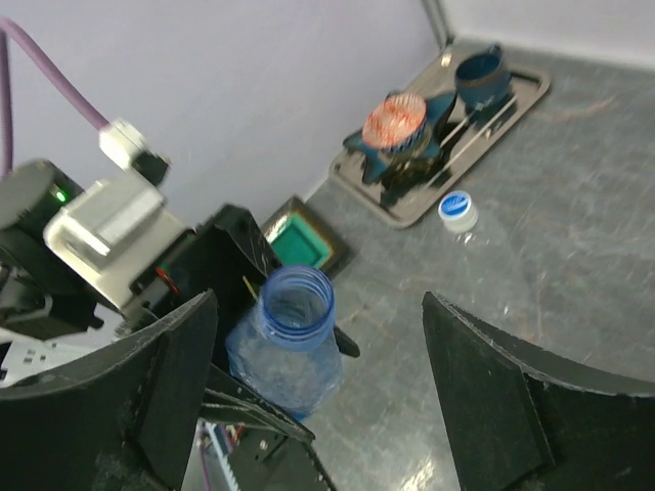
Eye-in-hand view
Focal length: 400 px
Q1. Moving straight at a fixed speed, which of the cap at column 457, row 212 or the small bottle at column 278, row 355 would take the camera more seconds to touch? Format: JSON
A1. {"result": "the cap"}

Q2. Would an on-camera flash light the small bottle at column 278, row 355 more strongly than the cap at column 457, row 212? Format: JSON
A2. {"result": "yes"}

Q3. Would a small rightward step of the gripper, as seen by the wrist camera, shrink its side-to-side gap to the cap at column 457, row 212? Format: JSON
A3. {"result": "yes"}

